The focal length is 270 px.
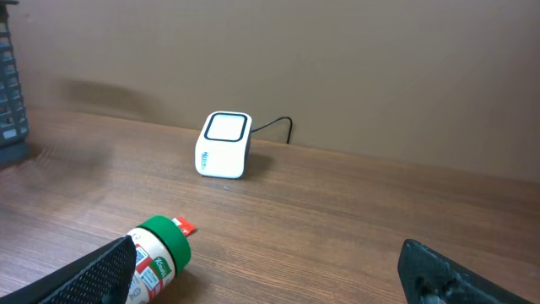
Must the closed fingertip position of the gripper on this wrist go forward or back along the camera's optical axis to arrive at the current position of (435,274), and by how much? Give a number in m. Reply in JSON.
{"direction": "back", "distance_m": 0.020}

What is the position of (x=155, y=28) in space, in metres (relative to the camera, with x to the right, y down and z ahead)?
(-0.255, -0.280, 0.620)

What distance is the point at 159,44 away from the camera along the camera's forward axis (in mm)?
634

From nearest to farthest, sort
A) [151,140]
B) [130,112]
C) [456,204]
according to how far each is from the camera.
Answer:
1. [456,204]
2. [151,140]
3. [130,112]

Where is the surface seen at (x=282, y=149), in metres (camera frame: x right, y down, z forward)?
(0.033, -0.005, 0.621)

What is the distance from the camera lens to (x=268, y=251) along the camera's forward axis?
0.344 metres

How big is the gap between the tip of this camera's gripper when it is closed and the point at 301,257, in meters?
0.263

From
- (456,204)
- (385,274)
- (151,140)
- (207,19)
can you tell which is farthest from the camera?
(151,140)

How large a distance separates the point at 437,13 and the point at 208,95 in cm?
48.5

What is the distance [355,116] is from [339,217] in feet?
0.841

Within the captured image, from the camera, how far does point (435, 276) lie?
2.94 inches

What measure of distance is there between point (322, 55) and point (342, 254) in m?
0.385

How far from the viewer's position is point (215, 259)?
1.073ft

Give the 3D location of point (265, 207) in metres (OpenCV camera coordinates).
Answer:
(-0.003, 0.087, 0.425)

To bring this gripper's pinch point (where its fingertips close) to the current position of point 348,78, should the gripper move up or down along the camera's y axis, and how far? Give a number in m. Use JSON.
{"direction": "up", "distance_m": 0.183}

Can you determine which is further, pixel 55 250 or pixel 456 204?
pixel 456 204

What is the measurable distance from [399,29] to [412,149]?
0.242 metres

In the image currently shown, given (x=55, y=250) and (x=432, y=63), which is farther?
(x=432, y=63)

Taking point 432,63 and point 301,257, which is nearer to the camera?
point 301,257

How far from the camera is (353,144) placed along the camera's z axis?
60.8 centimetres

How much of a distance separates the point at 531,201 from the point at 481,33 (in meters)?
0.306

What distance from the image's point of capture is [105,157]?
54.6cm

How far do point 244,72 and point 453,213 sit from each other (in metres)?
0.477

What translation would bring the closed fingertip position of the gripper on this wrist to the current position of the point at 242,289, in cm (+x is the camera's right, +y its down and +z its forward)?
(-2.7, 11.4, 19.8)

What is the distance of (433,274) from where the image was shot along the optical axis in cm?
7.6

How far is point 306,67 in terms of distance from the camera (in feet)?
1.867

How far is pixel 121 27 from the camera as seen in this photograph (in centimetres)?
64.1
